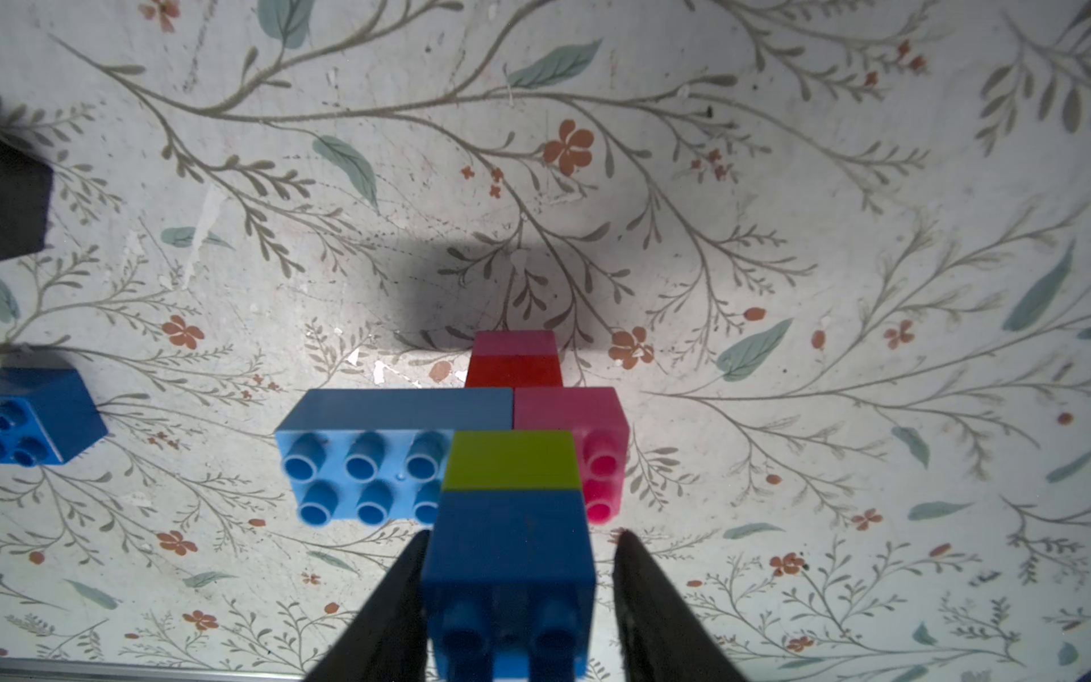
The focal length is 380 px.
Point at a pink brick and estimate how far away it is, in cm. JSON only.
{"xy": [600, 441], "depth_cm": 10.2}
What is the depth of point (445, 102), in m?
0.12
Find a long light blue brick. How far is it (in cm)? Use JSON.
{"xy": [366, 453], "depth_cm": 10.0}
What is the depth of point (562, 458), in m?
0.09
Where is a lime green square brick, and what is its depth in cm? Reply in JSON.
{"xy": [512, 461], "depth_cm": 9.1}
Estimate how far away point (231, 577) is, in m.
0.21
